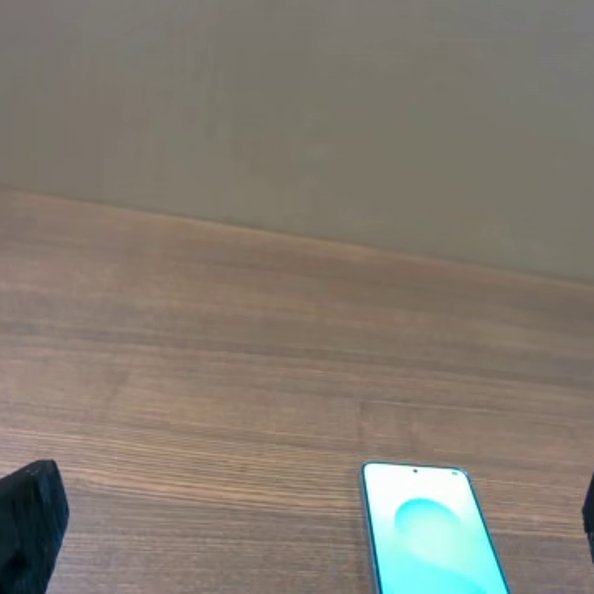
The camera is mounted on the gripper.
Query: I need to line up with the phone. How far sideways?
Result: 55 mm right
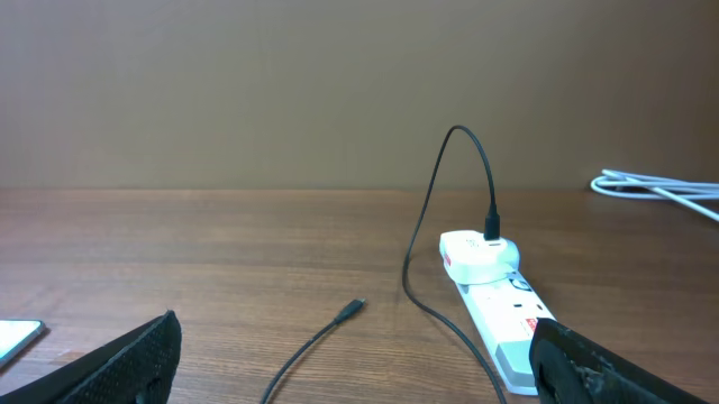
Query: I need to line up with the phone. How far sideways?
Result: 324 mm left
